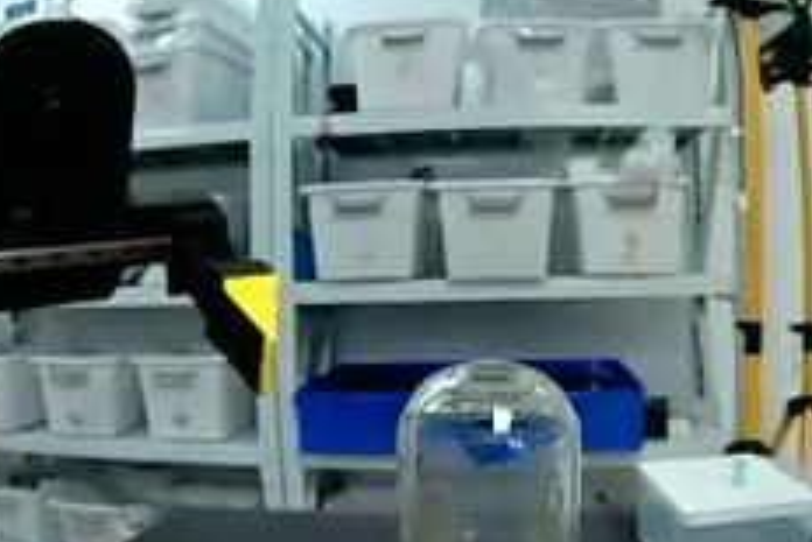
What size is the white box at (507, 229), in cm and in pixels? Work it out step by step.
Actual span ≈ 25.1 cm
Edges: (442, 229), (551, 229)
Apparent span = 551 - 442 = 109 px
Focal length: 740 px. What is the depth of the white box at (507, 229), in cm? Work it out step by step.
Depth = focal length * actual span / apparent span = 740 * 25.1 / 109 = 170.4 cm
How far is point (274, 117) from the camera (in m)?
1.765
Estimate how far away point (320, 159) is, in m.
2.057
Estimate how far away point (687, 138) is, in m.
2.053
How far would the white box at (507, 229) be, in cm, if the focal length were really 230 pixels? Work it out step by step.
Depth = focal length * actual span / apparent span = 230 * 25.1 / 109 = 53.0 cm
